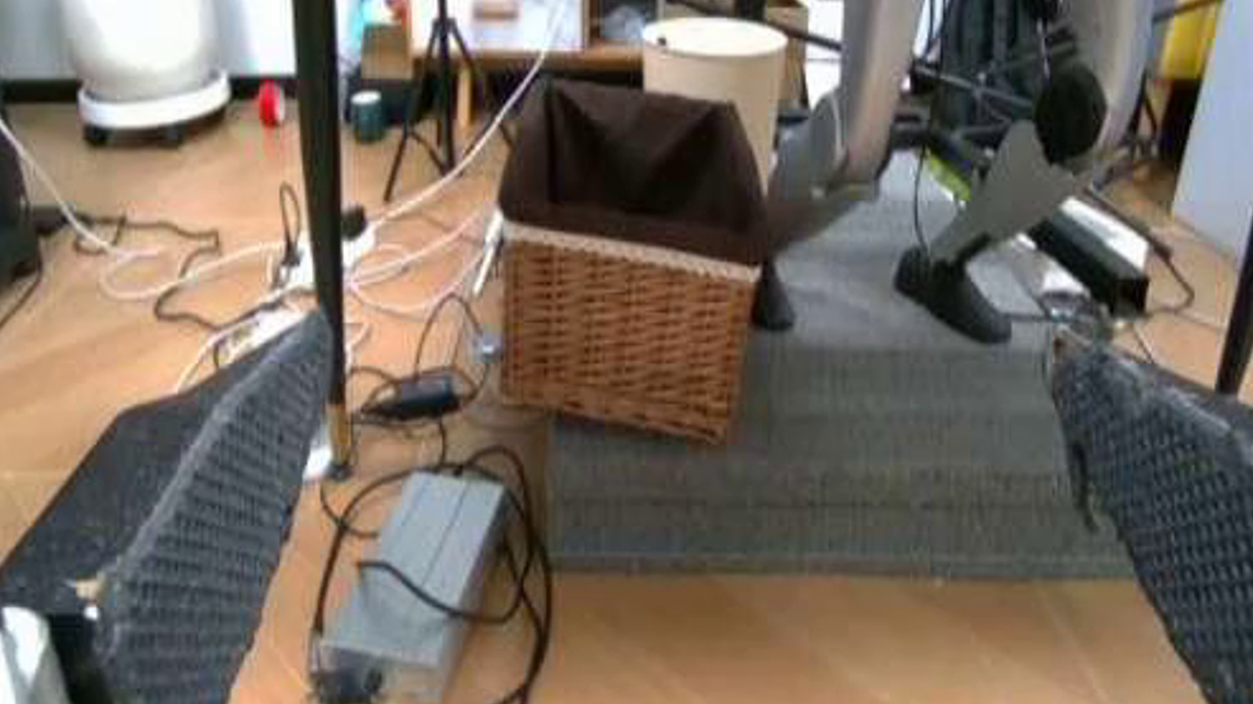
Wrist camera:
From where the picture was taken, the wicker basket at (x=623, y=334) is about 38 inches away.
The longest measurement of the wicker basket at (x=623, y=334) is around 11 inches.
